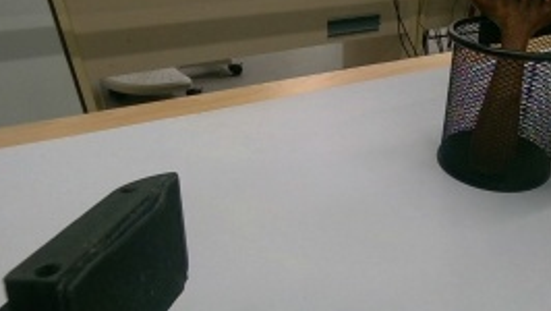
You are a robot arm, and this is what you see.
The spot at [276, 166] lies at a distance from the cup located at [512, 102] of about 17.0 cm.
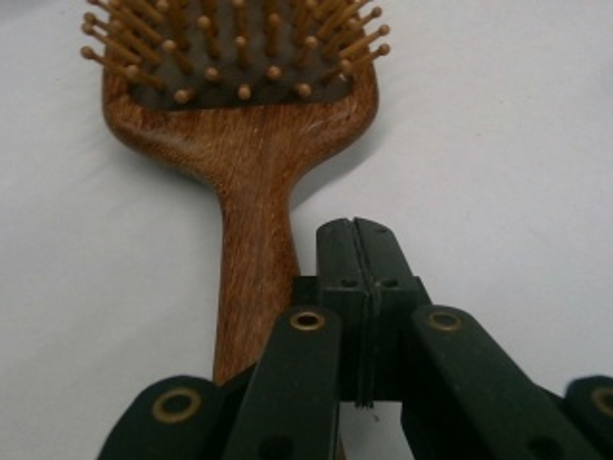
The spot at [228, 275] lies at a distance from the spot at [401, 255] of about 3.6 cm.
